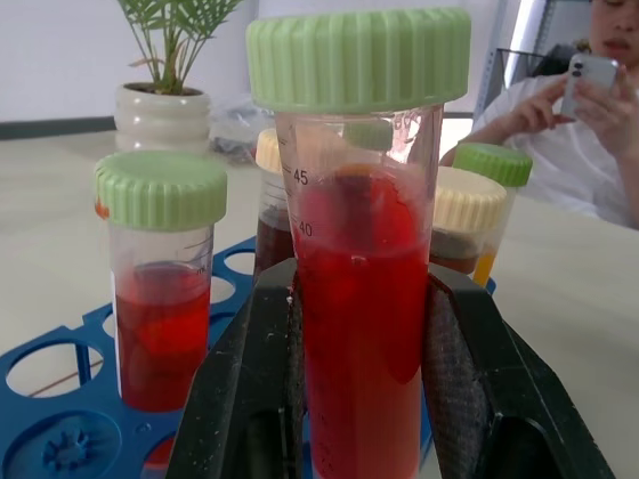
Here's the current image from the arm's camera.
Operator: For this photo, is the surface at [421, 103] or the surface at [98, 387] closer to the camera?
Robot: surface at [421, 103]
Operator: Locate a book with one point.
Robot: not in view
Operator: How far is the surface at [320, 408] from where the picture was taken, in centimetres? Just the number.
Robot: 9.5
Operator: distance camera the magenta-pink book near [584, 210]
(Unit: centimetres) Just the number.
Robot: not visible
